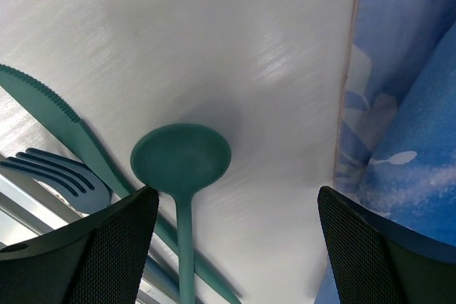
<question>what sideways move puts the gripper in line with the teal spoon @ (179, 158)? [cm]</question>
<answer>Left: 2.4 centimetres</answer>
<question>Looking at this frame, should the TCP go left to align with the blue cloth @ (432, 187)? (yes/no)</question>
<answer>No</answer>
